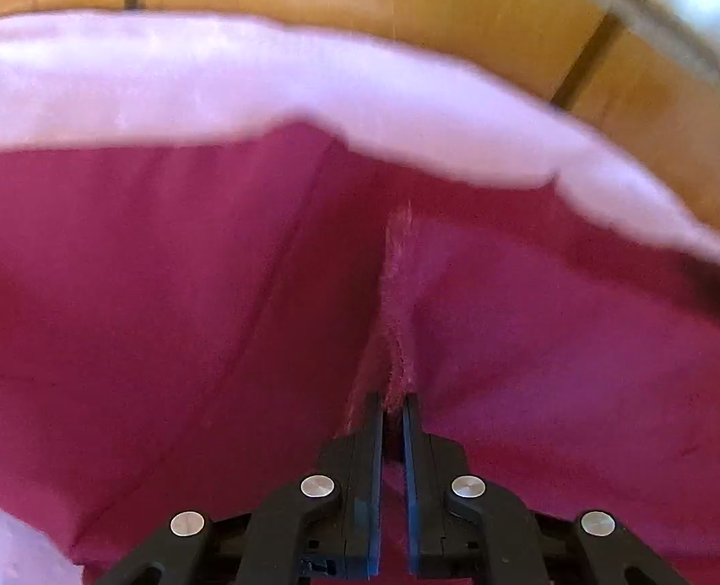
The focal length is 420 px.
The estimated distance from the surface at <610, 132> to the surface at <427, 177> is 9 in.
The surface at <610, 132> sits 12 in from the camera.
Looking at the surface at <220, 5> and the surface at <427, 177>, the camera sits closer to the surface at <427, 177>.
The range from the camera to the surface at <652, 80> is 10 in.
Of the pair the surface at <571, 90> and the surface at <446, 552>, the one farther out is the surface at <571, 90>.
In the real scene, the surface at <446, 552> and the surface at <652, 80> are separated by 14 in, point to point.
